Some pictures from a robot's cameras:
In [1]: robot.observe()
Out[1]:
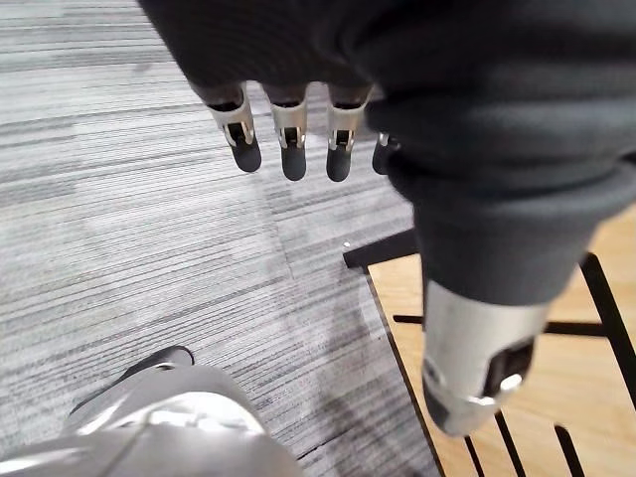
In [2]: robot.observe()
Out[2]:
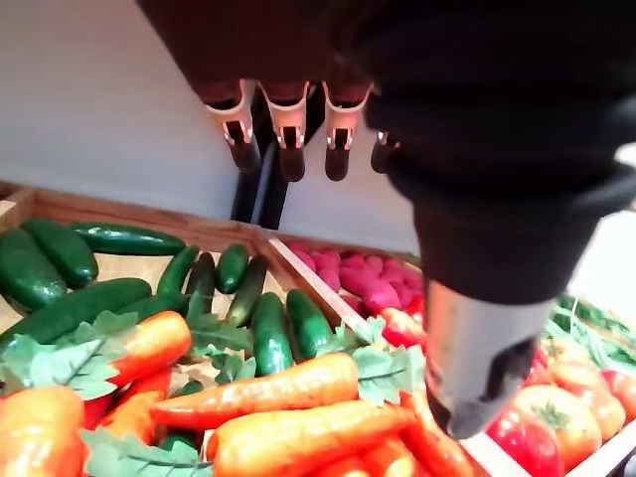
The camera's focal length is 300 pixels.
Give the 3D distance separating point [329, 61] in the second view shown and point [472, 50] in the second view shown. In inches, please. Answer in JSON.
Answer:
{"result_in": 1.4}
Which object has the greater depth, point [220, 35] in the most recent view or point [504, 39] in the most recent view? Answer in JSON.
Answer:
{"result": "point [220, 35] in the most recent view"}
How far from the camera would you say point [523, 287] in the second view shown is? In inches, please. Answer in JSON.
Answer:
{"result_in": 2.4}
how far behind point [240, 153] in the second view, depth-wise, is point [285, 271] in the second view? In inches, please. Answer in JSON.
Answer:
{"result_in": 11.3}
